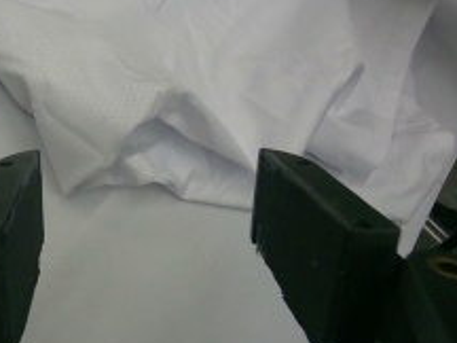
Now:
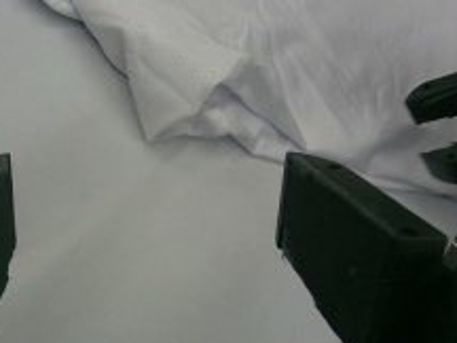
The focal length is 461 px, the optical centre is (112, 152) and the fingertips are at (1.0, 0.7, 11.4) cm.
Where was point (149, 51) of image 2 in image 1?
[53, 99]
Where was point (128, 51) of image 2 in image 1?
[32, 100]
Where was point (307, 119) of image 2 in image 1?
[250, 144]
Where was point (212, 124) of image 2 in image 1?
[133, 174]
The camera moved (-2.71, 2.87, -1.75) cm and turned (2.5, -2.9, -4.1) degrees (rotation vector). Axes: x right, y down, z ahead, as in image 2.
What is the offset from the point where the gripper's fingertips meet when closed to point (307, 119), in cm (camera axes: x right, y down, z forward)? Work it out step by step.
In image 1: (250, 144)
Lens distortion: small
With the camera's turn undone = (250, 144) rotated by (-2.5, 2.9, 4.1) degrees = (275, 175)
Parallax in y = 175 - 119 = 56 px
Pixels from centre = 175 - 152 = 23 px
Depth = (focal length * move down - pixels from centre * move ahead) / parallax = (461 * 2.87 - 23 * (-1.75)) / 56 = (1323.07 - (-40.25)) / 56 = 1363.32 / 56 = 24.3 cm
Right of the camera = (x - centre x) * depth / focal length = (307 - 112) * 24.3 / 461 = 10.3 cm
Down from the camera = (y - centre y) * depth / focal length = (119 - 152) * 24.3 / 461 = -1.7 cm
Offset = (right, down, depth) - fingertips = (10.3, -1.7, 24.3) - (1.0, 0.7, 11.4) = (9.3, -2.4, 12.9) cm
Would closing now pinch that exact spot? no
